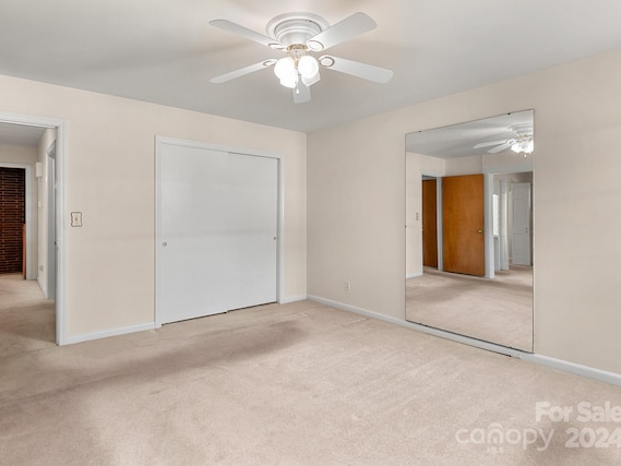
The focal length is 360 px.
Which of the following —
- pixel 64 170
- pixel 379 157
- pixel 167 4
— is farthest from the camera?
pixel 379 157

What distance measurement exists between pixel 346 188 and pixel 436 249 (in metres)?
1.32

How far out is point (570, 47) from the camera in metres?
2.53

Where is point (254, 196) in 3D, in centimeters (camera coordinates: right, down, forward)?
(-71, -46, 461)

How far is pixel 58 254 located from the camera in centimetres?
325

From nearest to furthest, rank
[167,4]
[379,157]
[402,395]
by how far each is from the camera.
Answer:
[167,4]
[402,395]
[379,157]

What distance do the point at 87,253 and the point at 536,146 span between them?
4.01 meters

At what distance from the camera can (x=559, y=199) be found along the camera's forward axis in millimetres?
2851

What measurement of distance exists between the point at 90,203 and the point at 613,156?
4268 mm

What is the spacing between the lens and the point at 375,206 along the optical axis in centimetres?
420

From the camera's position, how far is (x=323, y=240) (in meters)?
4.86

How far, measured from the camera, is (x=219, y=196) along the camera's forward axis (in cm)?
428

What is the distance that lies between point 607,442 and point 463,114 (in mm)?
2650

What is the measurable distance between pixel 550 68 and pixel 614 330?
1.99 meters

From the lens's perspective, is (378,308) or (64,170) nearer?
(64,170)

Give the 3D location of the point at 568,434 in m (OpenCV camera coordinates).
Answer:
(1.39, 1.09, 2.01)

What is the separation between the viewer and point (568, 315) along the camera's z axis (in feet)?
9.28

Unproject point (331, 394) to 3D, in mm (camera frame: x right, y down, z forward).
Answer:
(134, 1066, 2406)

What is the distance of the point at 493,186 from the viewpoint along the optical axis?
337 centimetres

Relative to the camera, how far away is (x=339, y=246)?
15.2ft

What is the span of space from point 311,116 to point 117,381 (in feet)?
10.5

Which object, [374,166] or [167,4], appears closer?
[167,4]

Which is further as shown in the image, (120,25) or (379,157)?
(379,157)
